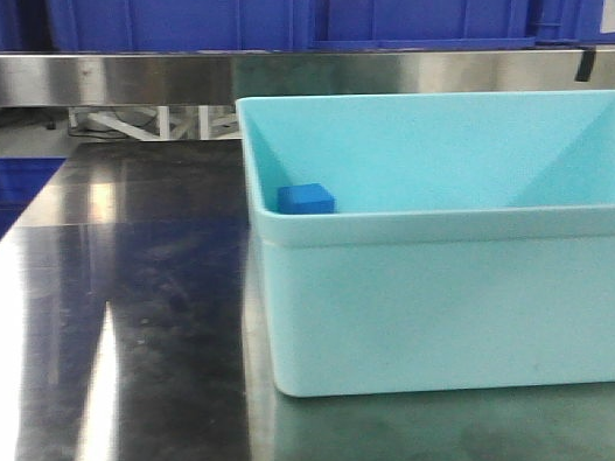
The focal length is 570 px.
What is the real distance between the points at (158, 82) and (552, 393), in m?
0.53
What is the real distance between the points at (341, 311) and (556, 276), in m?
0.10
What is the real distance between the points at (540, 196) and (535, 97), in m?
0.09
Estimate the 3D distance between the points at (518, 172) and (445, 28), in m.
0.45
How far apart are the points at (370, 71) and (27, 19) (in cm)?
48.5
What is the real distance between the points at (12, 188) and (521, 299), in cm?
142.8
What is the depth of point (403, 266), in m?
0.25
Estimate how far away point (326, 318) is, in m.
0.25
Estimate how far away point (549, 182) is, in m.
0.49
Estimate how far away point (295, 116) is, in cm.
45.5
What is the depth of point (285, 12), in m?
0.72
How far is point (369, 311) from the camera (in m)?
0.25
